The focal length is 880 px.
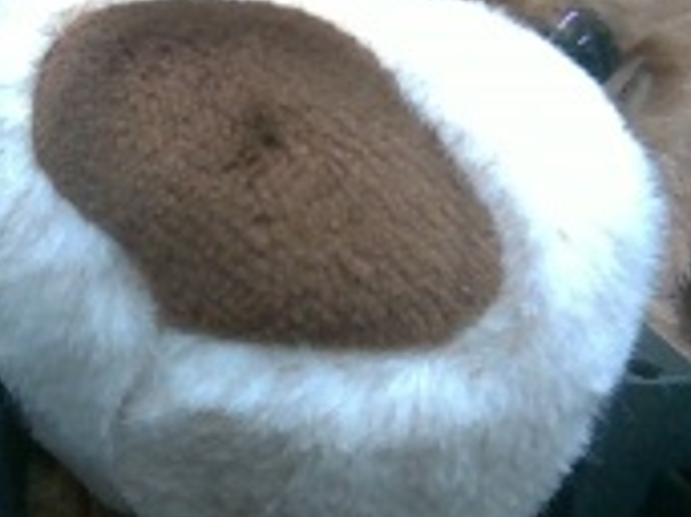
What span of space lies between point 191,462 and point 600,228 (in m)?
0.038

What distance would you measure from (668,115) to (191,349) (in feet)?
0.188

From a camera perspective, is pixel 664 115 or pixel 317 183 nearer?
pixel 317 183

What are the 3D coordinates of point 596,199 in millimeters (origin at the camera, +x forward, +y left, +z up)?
(76, -20, 5)

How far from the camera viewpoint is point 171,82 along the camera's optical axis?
73 millimetres

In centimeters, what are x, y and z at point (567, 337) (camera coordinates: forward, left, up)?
(7.4, -1.7, -0.6)

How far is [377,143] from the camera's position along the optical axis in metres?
0.073

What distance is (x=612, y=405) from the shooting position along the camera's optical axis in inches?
3.25

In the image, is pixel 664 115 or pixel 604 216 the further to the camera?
pixel 664 115

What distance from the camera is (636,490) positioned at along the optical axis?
85 mm

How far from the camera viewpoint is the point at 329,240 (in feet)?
0.230

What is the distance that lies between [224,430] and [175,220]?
17mm

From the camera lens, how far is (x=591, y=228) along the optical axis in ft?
0.246

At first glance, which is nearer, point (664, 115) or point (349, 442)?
point (349, 442)

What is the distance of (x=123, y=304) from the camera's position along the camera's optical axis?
72mm

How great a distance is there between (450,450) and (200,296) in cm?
2.3

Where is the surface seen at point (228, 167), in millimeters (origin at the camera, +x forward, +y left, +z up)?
(71, 10, 7)

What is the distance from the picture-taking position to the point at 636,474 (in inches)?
3.31

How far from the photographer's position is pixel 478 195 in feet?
0.244
